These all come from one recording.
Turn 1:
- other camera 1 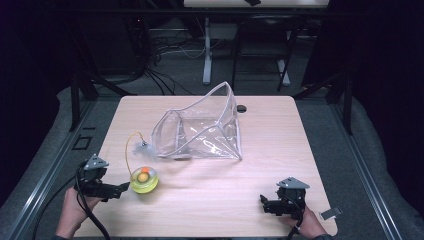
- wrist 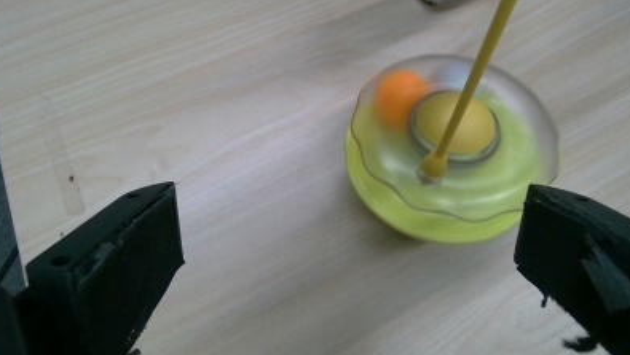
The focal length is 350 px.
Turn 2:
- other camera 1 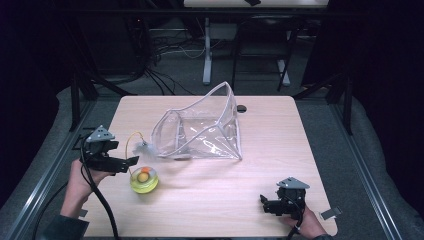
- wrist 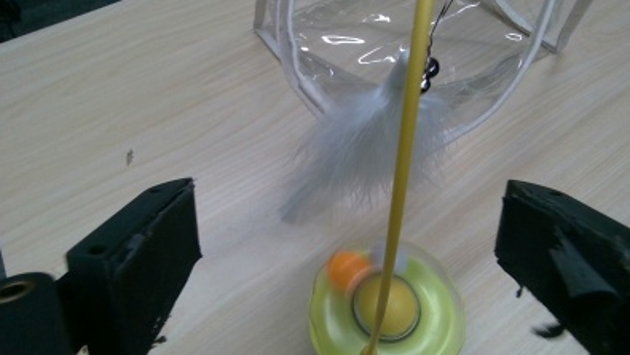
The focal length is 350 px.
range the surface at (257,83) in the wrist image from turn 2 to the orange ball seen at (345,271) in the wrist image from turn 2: 22 centimetres
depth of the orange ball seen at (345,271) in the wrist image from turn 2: 20 centimetres
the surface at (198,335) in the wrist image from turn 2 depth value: 24 centimetres
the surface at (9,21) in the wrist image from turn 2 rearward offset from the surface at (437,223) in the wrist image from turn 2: 101 centimetres
